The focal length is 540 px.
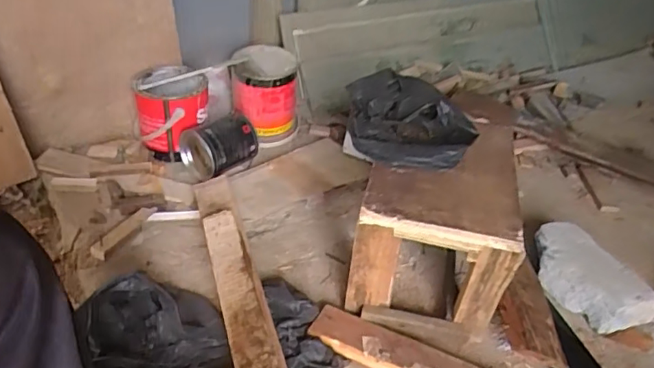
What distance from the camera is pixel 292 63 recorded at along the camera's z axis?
4.388ft

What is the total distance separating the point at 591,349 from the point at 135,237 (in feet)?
2.582

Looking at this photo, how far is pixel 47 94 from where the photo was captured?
1128 mm

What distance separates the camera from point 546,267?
0.944 metres

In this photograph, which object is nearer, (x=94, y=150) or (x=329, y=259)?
(x=329, y=259)

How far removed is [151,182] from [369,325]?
1.761 feet

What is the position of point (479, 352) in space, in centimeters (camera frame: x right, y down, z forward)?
(23.4, 25.9, 83.1)

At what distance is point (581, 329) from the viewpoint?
89.3cm

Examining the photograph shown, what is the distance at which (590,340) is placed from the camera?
87.6cm

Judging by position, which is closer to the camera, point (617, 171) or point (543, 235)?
point (543, 235)

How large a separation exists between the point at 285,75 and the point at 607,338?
32.80 inches

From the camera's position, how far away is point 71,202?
1051mm

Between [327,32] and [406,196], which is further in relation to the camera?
[327,32]

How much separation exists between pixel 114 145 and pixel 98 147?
44 mm

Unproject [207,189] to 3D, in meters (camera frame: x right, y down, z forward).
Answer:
(-0.222, 0.010, 1.005)

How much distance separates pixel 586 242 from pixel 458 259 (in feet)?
0.747

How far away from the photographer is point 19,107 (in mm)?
1110

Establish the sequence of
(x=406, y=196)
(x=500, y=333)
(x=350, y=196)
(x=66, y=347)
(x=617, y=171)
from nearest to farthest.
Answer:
(x=66, y=347) → (x=406, y=196) → (x=500, y=333) → (x=350, y=196) → (x=617, y=171)

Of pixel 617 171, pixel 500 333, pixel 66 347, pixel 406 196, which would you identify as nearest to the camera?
pixel 66 347

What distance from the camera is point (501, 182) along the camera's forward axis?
0.823m

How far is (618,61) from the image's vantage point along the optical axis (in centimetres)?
178.8

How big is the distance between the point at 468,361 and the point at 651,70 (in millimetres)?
1369

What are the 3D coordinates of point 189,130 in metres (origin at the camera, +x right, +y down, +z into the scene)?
(-0.277, -0.108, 1.093)
